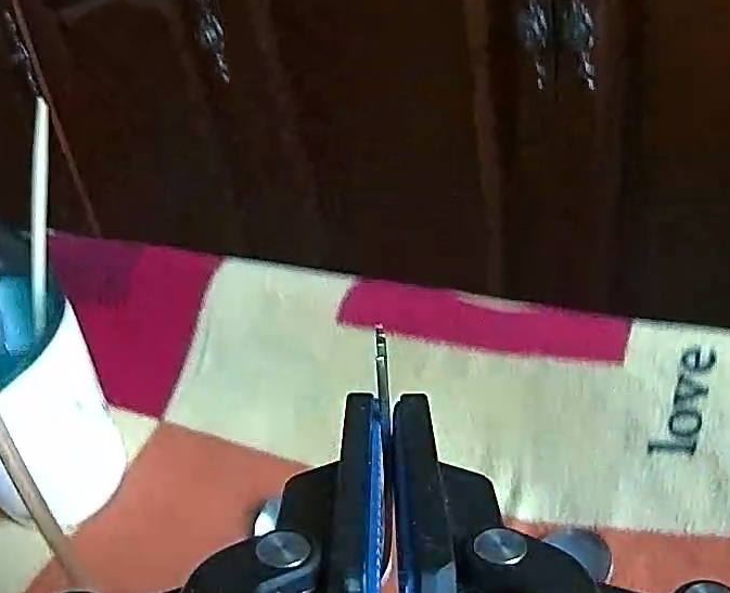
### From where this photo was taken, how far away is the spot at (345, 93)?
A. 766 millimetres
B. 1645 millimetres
A

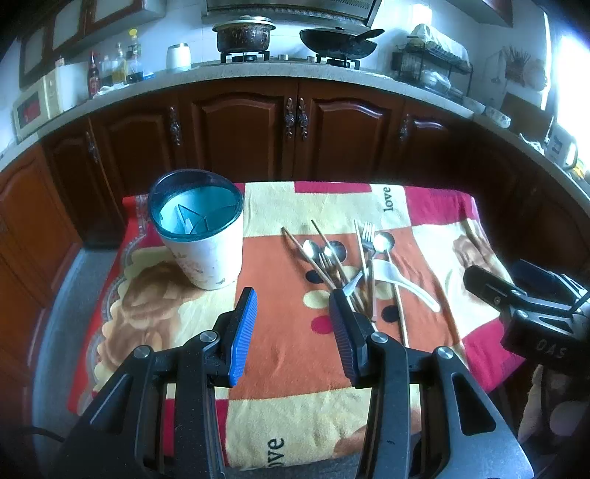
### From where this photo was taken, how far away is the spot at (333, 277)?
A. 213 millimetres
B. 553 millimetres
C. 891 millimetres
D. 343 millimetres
D

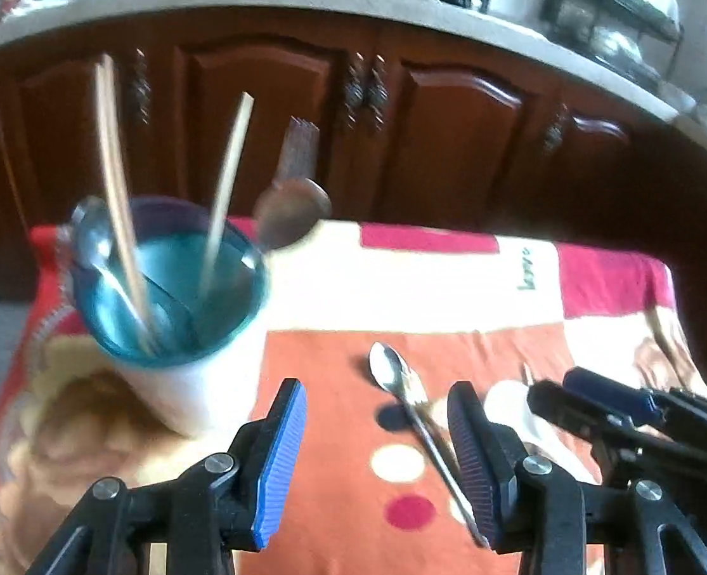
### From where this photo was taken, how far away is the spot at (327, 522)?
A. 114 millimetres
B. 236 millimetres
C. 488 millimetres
B

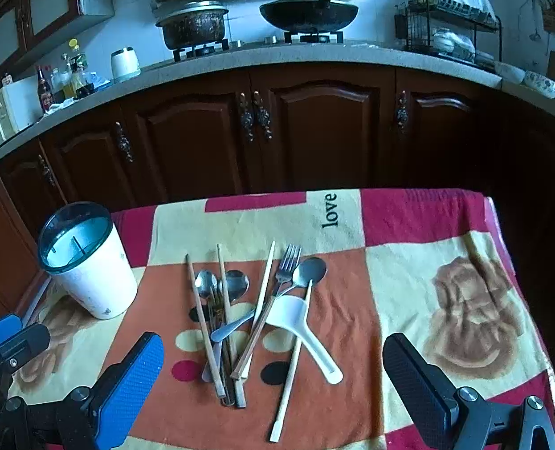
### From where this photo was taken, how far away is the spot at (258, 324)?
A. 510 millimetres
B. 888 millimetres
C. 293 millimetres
C

